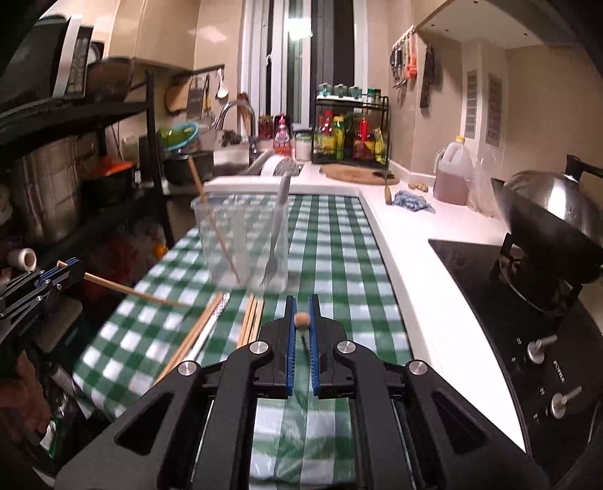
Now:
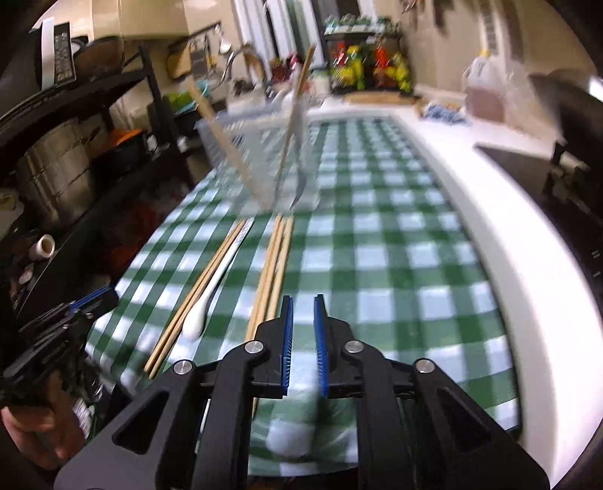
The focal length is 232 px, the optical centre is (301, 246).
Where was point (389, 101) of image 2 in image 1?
[362, 179]
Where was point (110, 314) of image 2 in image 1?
[98, 351]
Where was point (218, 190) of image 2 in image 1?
[198, 254]
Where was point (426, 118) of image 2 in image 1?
[392, 204]
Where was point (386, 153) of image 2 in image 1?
[351, 238]
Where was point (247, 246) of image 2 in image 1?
[225, 319]
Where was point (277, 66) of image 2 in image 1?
[266, 122]
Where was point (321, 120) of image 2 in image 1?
[297, 193]
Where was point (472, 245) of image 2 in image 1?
[406, 335]
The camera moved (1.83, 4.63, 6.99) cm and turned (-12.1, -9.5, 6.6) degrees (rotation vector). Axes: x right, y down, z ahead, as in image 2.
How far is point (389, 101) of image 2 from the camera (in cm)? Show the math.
Match in image 1: (362, 179)
Lens distortion: too large to triangulate
Estimated depth ≈ 64.1 cm
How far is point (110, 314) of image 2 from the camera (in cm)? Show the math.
Match in image 1: (98, 351)
Lens distortion: too large to triangulate
Estimated depth ≈ 23.3 cm
